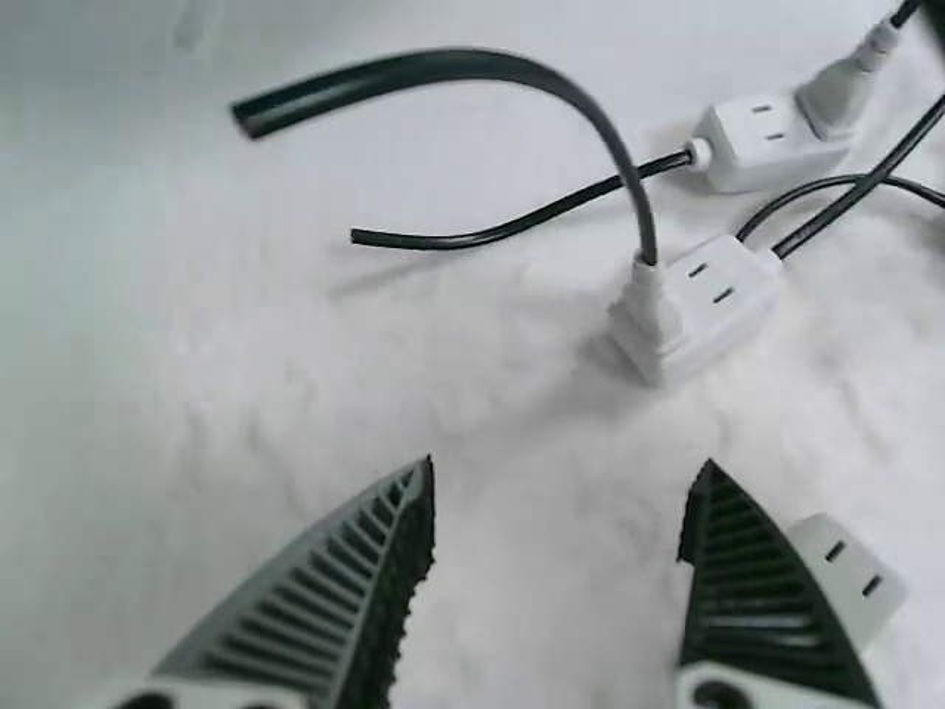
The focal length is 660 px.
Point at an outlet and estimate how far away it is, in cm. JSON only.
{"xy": [753, 141], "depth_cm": 22.7}
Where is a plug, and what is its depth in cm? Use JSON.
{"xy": [684, 310], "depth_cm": 20.2}
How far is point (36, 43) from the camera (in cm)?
30.5
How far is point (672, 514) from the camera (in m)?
0.204
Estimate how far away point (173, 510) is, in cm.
21.5
